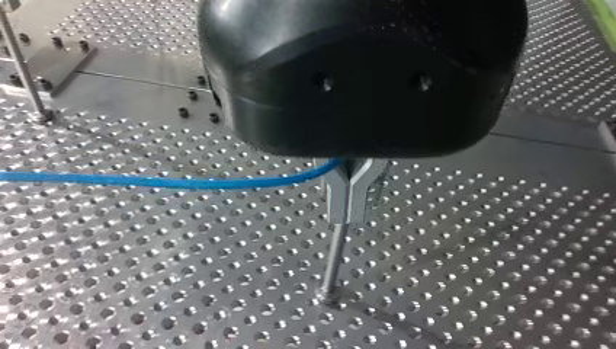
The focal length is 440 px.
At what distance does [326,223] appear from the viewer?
35.6 cm

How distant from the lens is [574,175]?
1.413 ft

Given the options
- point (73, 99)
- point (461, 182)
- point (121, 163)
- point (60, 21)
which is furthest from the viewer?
point (60, 21)

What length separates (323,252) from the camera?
1.101ft

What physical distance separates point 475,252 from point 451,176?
0.09 m

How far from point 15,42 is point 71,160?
10.4 centimetres

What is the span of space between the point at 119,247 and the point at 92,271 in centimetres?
2.4

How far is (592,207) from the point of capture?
0.40 meters

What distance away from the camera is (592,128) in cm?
48.9

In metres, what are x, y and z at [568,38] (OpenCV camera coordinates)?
(0.375, -0.212, 0.646)

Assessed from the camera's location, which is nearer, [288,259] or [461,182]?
[288,259]

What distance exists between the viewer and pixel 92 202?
1.153 ft

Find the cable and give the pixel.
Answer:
(160, 179)

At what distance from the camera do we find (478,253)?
350 mm

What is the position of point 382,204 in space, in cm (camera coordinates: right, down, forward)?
(6.1, 1.7, 37.7)

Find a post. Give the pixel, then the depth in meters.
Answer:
(334, 262), 0.283 meters

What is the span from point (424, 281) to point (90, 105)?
35.0 centimetres

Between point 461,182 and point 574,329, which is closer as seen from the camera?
point 574,329

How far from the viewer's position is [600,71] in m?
0.58
